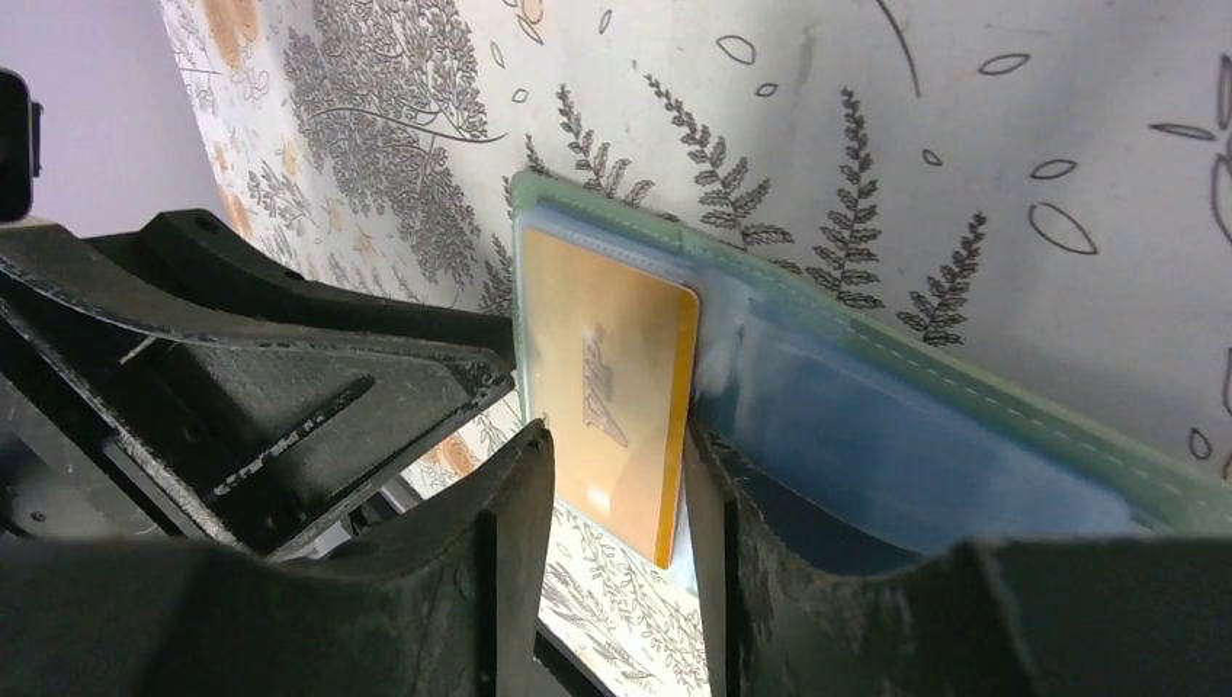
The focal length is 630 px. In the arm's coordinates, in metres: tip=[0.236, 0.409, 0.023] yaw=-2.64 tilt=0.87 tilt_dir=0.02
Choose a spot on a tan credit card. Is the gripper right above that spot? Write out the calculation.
Tan credit card: at (609, 315)
Where the gripper would land: (643, 419)
Error right in the image ≈ -0.011 m
Error up in the image ≈ 0.024 m
Image right, in the arm's axes = (cos(yaw), sin(yaw)) = (cos(-2.64), sin(-2.64)) = (-0.877, -0.481)
Image up, in the arm's axes = (-sin(yaw), cos(yaw)) = (0.481, -0.877)
Move = error right × image right + error up × image up = -0.011 × (-0.877, -0.481) + 0.024 × (0.481, -0.877) = (0.021, -0.016) m
New position = tip + move = (0.236, 0.409) + (0.021, -0.016) = (0.257, 0.393) m
Length of the move = √(0.021² + (-0.016)²) = 0.026 m
Lined up (within 0.02 m)? 0.026 ≥ 0.02, so no
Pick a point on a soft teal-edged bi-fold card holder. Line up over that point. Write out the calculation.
Soft teal-edged bi-fold card holder: at (930, 453)
Where the gripper would land: (643, 419)
Error right in the image ≈ 0.064 m
Error up in the image ≈ 0.023 m (measured in the arm's xy plane; from this camera angle, the point appears below the landing spot)
Image right, in the arm's axes = (cos(yaw), sin(yaw)) = (cos(-2.64), sin(-2.64)) = (-0.877, -0.481)
Image up, in the arm's axes = (-sin(yaw), cos(yaw)) = (0.481, -0.877)
Move = error right × image right + error up × image up = 0.064 × (-0.877, -0.481) + 0.023 × (0.481, -0.877) = (-0.045, -0.051) m
New position = tip + move = (0.236, 0.409) + (-0.045, -0.051) = (0.191, 0.358) m
Length of the move = √((-0.045)² + (-0.051)²) = 0.068 m
Lined up already (within 0.02 m)? 0.068 ≥ 0.02, so no
